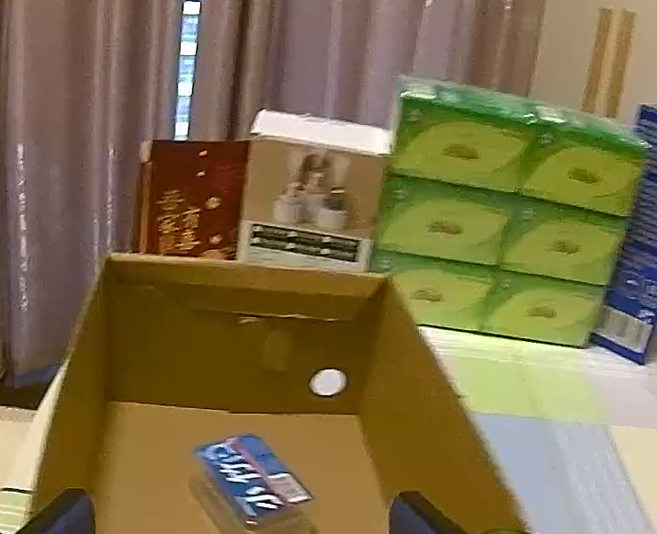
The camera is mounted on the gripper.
[INFO] small blue-labelled packet pixel: (252, 490)
[INFO] camera range to point (153, 502) (cm): 41.7
